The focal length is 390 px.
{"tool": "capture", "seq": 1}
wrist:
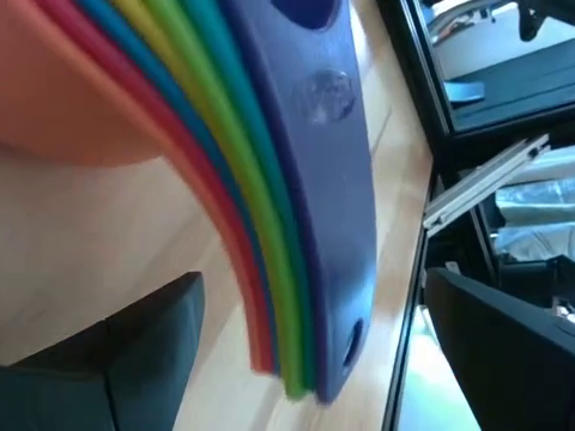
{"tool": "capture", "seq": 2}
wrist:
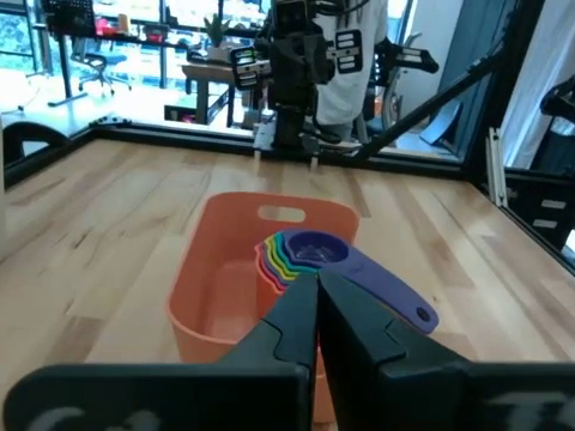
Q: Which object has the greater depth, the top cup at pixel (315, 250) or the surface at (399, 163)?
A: the surface at (399, 163)
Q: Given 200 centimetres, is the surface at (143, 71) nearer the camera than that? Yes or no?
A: no
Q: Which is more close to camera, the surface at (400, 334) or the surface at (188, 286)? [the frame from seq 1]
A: the surface at (188, 286)
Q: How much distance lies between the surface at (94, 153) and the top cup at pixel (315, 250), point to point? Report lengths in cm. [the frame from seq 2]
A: 55.9 centimetres
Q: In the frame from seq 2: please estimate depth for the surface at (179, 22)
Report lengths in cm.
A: 404.4 centimetres
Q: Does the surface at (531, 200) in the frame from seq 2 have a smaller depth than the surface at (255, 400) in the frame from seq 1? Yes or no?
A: no
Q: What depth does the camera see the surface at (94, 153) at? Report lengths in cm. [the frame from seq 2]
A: 69.7 centimetres
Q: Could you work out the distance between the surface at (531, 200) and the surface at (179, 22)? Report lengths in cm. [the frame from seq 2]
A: 416.4 centimetres
